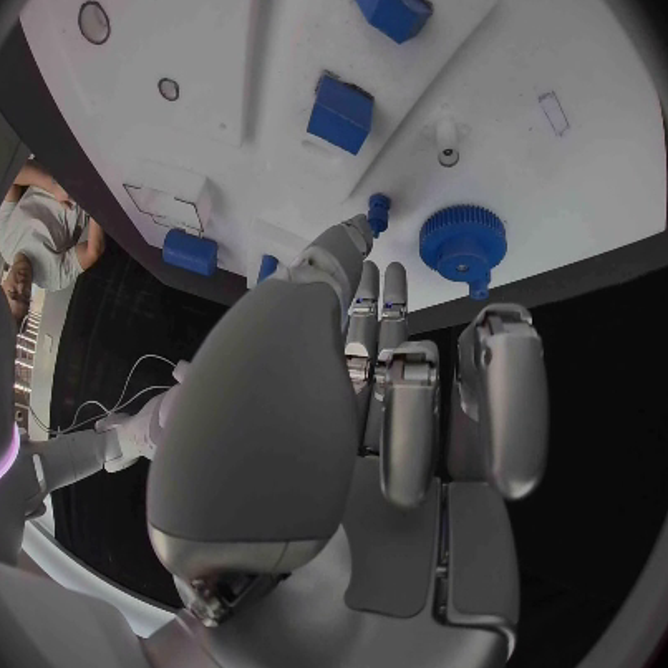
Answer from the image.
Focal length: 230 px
For this image, is the camera closer to the surface at (x=150, y=335) or not, when compared with the surface at (x=154, y=198)? Yes or no?
no
Where along the depth axis is the blue gear at (x=453, y=237), counting from the camera? No need to be exact.
12 cm
What distance separates the small blue peg at (x=378, y=211) from the camera? No need to be exact.
12 cm
What's the depth to the surface at (x=198, y=159)? No need to be exact.
11 cm
Depth reading at the surface at (x=463, y=211)? No need to be exact.
11 cm
The surface at (x=499, y=151) or the surface at (x=274, y=216), farther from camera?
the surface at (x=274, y=216)
How far does the blue gear at (x=453, y=237) sit from the small blue peg at (x=378, y=211)? No need to be exact.
5 cm
